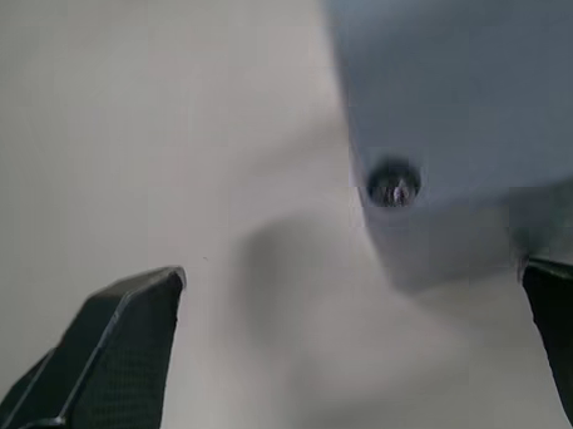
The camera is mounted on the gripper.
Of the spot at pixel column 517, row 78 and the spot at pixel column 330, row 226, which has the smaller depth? the spot at pixel column 517, row 78
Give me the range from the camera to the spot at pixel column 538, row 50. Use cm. approximately 7.5 centimetres
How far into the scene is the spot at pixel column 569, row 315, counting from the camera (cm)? approximately 8.0 centimetres
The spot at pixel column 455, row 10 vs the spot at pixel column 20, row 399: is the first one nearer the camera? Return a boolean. false
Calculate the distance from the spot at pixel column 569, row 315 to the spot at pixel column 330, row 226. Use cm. approximately 6.4 centimetres
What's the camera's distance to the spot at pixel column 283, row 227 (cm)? approximately 13.4 centimetres
